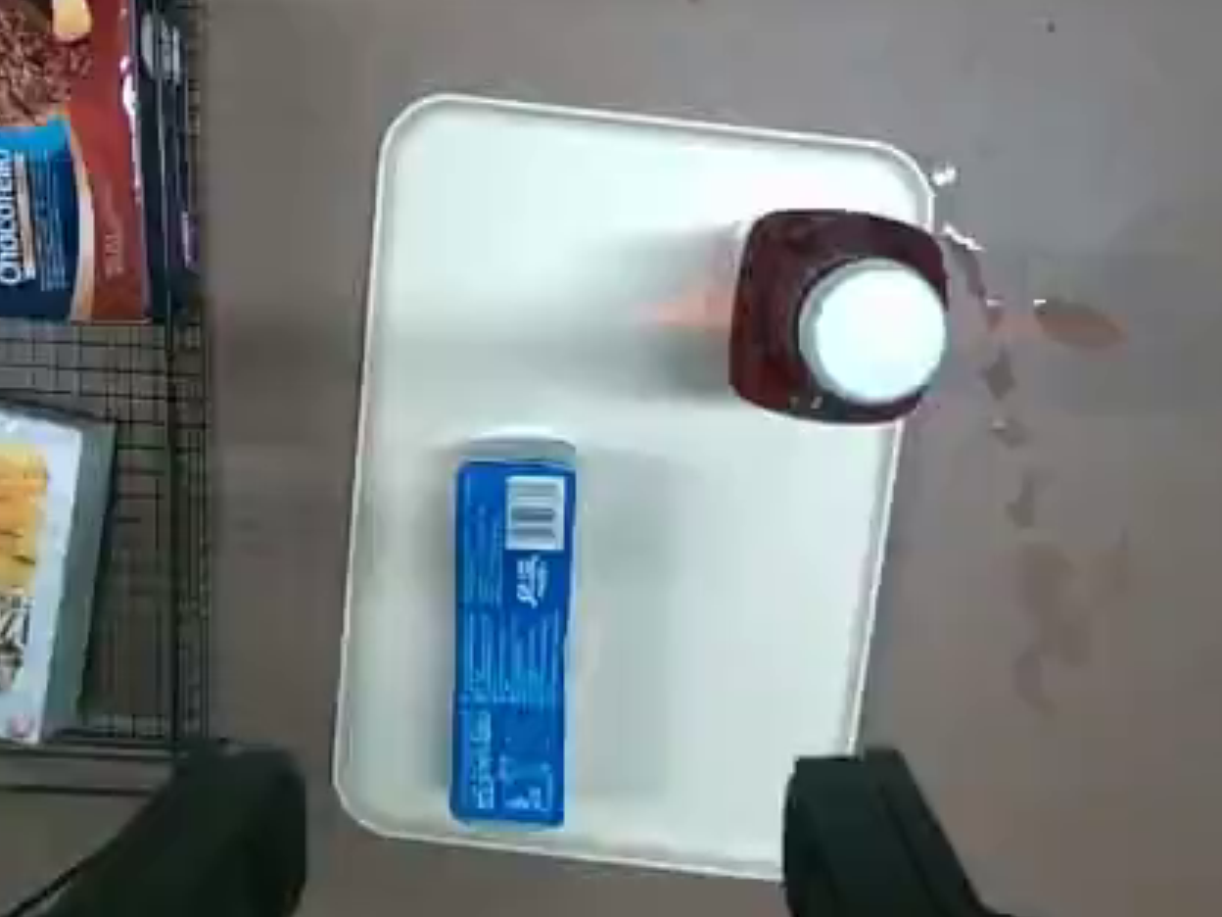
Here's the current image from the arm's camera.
Physically, the white tray is about 38.5 cm in length.
The width of the white tray is 26.9 cm.
Relative to the camera, the brown chocolate cookie box sits at a depth of 49.3 cm.
The Oriental Leaf beverage sits 31.5 cm from the camera.
